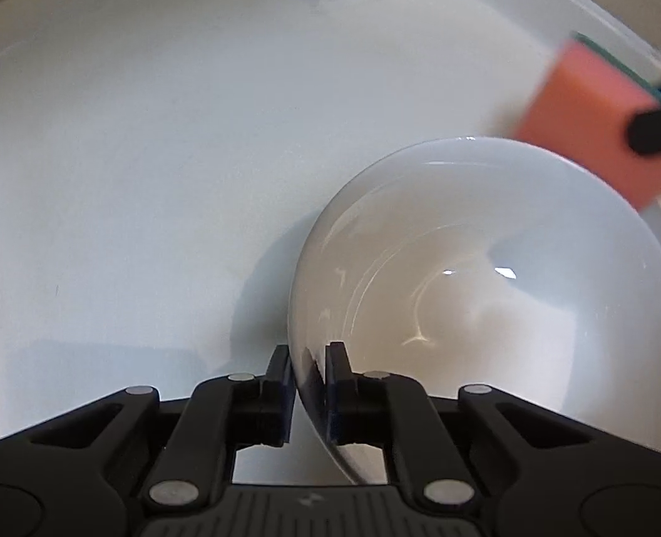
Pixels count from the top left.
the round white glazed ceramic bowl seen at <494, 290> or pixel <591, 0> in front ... round white glazed ceramic bowl seen at <494, 290>
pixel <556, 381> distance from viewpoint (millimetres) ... 188
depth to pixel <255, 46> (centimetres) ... 33
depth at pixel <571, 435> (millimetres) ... 78
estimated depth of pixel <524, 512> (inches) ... 2
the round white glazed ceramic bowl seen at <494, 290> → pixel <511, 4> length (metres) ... 0.29
